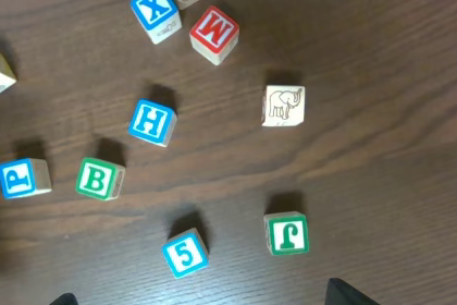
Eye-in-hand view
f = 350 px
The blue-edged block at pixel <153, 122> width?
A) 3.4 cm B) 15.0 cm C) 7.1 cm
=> A) 3.4 cm
